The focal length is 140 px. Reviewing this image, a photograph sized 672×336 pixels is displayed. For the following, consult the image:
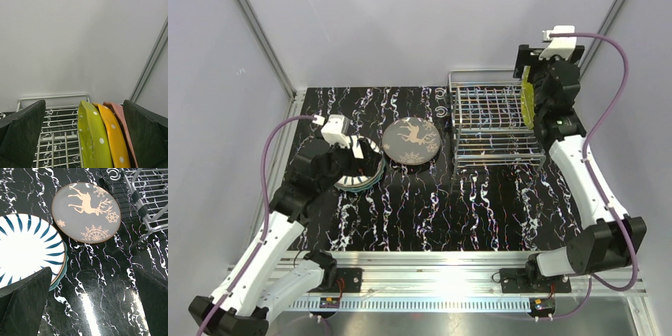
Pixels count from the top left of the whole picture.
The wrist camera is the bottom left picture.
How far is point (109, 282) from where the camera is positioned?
0.406 m

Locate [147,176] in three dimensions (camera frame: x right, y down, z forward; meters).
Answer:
(0.264, -0.319, 0.573)

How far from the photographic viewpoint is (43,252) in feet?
1.181

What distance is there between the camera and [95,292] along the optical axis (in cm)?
39.1

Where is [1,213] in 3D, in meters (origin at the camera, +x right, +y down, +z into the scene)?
(-0.230, -0.109, 0.416)

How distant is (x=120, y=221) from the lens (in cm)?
48.0

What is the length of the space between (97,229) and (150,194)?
11.98 inches

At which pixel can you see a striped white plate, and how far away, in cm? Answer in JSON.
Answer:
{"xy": [15, 250], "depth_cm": 34.9}

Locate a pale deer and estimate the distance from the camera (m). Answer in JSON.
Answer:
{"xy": [86, 204], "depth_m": 0.456}

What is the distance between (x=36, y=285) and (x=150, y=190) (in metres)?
0.609

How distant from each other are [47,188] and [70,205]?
0.337 ft

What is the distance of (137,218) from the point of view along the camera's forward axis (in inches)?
19.55

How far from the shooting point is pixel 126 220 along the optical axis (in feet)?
1.594

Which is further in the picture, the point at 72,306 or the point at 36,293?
the point at 72,306

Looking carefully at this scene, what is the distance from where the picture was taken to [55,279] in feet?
1.123

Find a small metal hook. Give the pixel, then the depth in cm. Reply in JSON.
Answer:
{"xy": [117, 172], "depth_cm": 45.4}

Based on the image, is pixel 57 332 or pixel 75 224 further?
pixel 75 224

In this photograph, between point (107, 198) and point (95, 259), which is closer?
point (95, 259)

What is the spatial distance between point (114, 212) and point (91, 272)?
0.210 meters

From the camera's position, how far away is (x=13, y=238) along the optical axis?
1.164ft
